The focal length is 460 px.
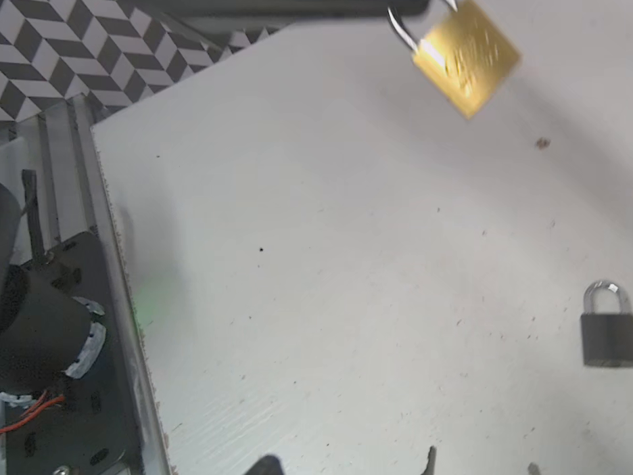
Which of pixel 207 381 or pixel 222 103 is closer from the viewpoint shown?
pixel 207 381

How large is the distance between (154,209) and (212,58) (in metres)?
0.248

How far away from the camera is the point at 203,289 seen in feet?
1.224

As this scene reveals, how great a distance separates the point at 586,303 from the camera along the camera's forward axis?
24.9 centimetres

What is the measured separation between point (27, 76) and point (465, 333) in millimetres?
521

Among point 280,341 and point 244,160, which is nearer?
point 280,341

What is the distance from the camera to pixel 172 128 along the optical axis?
0.501 metres

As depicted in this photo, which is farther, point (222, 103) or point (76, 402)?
point (222, 103)

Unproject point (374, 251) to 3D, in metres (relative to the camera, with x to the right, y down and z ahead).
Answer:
(0.045, 0.010, 0.333)

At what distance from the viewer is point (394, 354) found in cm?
28.6

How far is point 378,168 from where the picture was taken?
0.376 meters

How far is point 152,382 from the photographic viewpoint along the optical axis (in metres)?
0.347

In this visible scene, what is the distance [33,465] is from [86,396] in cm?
4.0

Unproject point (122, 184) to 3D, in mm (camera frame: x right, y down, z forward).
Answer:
(-161, -44, 476)

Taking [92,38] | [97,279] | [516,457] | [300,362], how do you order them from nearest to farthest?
[516,457], [300,362], [97,279], [92,38]

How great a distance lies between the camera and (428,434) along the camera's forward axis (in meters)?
0.253

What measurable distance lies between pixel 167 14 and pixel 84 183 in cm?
37.8

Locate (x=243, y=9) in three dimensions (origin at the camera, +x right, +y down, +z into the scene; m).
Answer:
(-0.018, -0.061, 0.139)

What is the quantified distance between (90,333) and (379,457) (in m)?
0.214

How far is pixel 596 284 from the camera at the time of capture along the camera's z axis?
0.254 m

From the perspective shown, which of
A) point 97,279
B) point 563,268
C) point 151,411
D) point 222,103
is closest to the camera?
point 563,268

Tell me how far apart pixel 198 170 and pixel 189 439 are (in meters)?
0.220

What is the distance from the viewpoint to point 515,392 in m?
0.243
